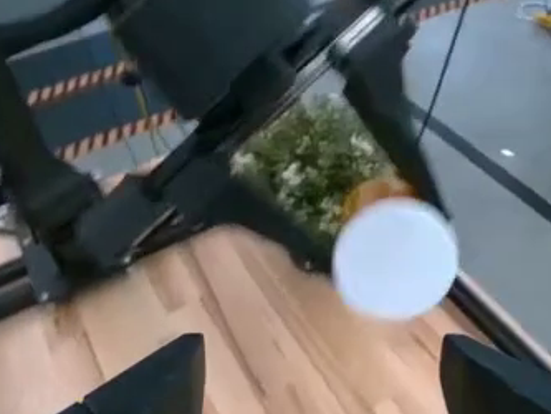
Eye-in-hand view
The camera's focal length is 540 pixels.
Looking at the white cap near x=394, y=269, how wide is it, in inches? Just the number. 1.8
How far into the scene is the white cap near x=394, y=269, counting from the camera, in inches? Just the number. 7.9
